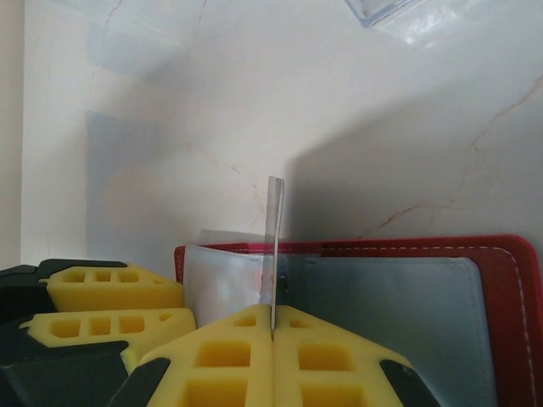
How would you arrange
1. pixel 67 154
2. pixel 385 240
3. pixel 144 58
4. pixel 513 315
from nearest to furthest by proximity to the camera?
pixel 513 315 < pixel 385 240 < pixel 144 58 < pixel 67 154

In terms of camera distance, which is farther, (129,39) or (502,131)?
(129,39)

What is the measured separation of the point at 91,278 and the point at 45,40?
0.47 m

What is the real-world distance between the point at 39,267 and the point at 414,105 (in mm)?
175

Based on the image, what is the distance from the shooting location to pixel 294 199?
13.1cm

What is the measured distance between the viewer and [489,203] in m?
0.08

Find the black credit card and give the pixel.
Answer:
[274, 237]

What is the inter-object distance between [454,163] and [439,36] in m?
0.04

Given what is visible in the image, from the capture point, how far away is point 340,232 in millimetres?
116

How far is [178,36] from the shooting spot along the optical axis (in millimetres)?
198

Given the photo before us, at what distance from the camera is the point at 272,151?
0.14 meters

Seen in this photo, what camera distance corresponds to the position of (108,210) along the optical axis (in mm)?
273

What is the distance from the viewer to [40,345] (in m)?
0.11

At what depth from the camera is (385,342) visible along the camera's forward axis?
102 millimetres

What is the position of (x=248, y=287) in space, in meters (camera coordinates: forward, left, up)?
(0.144, 0.009, -0.036)

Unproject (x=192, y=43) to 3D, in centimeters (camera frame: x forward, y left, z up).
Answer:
(18.7, 4.4, 9.0)

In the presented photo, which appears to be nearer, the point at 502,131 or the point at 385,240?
the point at 502,131

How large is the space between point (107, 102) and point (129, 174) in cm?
8.2
